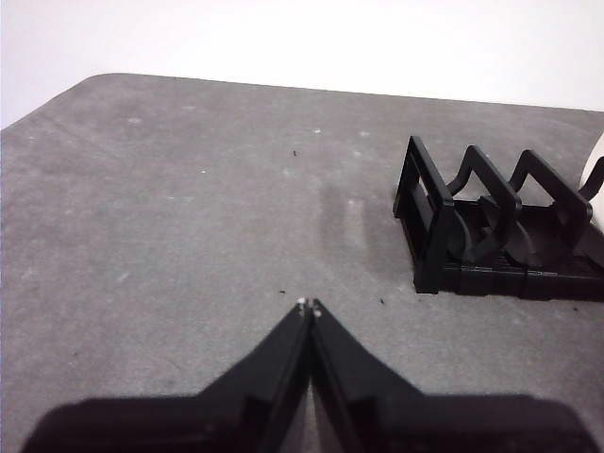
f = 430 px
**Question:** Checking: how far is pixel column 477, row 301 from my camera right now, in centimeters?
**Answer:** 32.3 cm

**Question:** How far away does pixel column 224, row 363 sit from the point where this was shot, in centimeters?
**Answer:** 25.7 cm

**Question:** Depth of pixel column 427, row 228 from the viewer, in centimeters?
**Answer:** 32.3 cm

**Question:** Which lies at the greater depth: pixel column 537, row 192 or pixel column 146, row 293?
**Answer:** pixel column 537, row 192

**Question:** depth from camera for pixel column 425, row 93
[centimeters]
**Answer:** 75.6 cm

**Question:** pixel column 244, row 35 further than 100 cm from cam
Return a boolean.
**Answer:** false

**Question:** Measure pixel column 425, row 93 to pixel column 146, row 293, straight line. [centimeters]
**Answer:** 62.3 cm

